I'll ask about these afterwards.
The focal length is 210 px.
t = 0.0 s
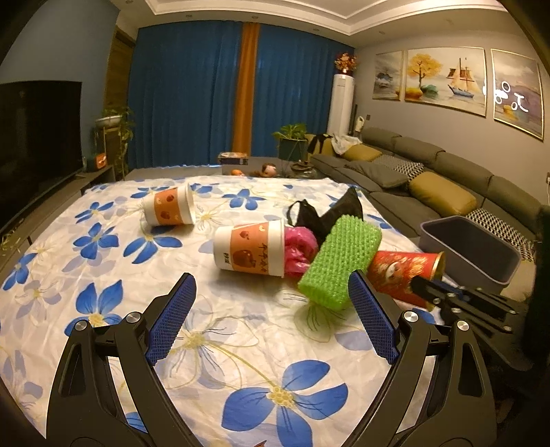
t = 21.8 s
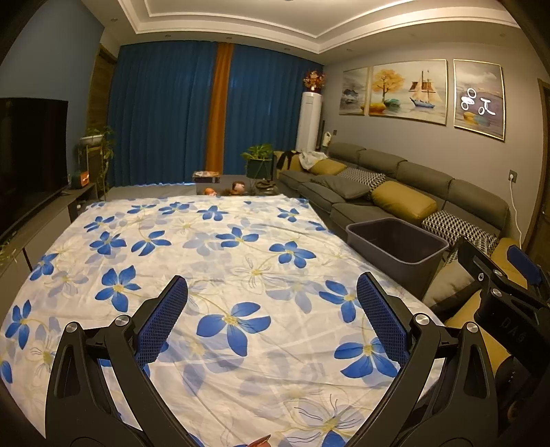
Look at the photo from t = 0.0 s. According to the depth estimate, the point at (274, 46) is 8 feet from the camera.
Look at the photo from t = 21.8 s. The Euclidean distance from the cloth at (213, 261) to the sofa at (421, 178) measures 7 feet.
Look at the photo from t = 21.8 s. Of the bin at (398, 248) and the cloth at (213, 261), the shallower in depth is the cloth.
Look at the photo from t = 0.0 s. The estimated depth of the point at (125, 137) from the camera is 6 feet.
